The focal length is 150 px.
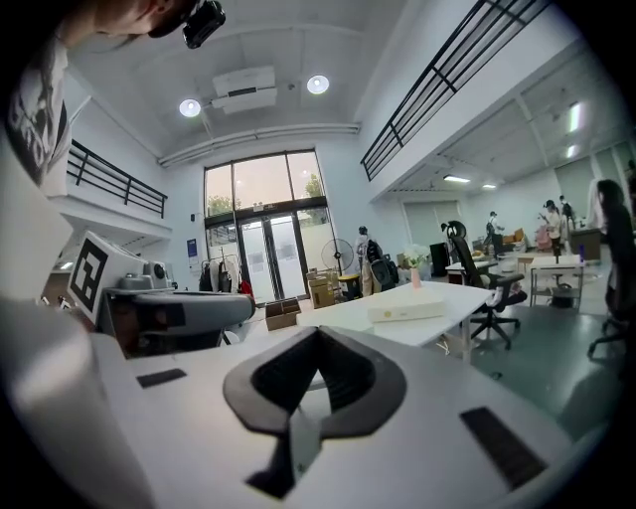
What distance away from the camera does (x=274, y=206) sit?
3.906 m

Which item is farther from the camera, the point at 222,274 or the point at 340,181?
the point at 340,181

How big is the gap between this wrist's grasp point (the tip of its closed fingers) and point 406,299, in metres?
0.836

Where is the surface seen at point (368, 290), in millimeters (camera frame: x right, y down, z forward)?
(1006, 787, 2797)

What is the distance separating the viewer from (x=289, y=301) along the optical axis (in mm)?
849

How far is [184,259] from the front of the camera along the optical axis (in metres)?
3.207

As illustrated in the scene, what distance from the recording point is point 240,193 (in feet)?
12.643

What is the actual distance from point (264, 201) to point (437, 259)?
5.421 metres

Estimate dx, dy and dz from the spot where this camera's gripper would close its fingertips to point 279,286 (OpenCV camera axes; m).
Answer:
(-0.978, 0.899, 3.717)

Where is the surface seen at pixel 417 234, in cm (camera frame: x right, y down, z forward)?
(320.5, -53.1, 420.8)

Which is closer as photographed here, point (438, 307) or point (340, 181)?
point (438, 307)

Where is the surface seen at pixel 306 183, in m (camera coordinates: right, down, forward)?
(-0.306, -1.979, 4.154)

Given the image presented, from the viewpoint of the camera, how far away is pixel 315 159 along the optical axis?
14.017 feet

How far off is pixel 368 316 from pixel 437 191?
626.7cm

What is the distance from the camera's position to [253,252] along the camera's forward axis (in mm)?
3806

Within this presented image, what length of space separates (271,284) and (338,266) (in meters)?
1.813

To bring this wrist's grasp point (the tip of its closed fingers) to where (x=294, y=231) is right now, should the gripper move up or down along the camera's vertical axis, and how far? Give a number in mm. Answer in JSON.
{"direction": "up", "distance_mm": 588}

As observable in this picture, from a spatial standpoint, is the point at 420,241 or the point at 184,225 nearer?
the point at 184,225

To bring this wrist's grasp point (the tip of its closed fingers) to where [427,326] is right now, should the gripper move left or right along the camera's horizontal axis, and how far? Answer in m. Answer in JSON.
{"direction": "right", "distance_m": 0.412}

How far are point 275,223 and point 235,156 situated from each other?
8.264ft

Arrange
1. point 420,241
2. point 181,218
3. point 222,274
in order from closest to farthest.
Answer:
point 222,274
point 181,218
point 420,241

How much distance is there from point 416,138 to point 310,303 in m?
4.029

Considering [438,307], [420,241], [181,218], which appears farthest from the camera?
[420,241]

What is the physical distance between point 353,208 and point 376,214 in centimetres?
70.9

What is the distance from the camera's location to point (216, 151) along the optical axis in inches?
136.57

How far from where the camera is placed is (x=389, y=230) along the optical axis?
4.070 meters

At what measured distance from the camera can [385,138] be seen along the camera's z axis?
2836 mm
